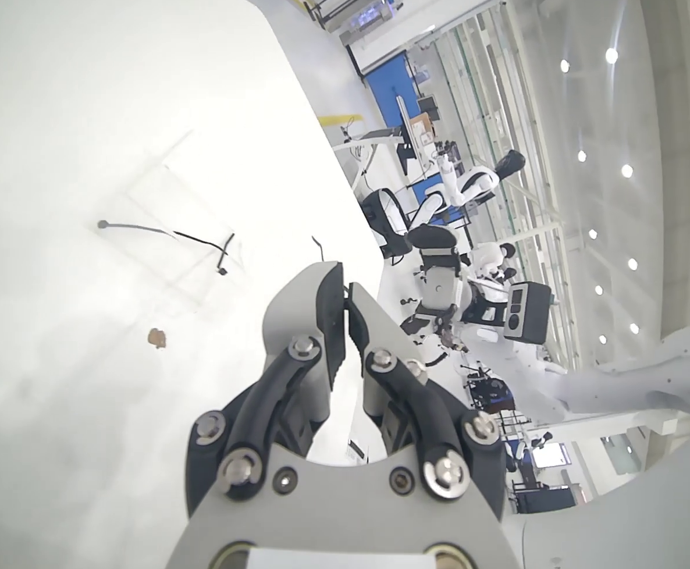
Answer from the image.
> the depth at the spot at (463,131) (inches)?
approximately 204in
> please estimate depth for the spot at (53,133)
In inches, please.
approximately 6in
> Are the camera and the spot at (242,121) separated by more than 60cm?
no
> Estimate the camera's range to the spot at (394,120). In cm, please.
approximately 501cm
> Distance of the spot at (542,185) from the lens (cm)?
approximately 504cm
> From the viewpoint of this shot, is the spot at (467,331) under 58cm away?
yes
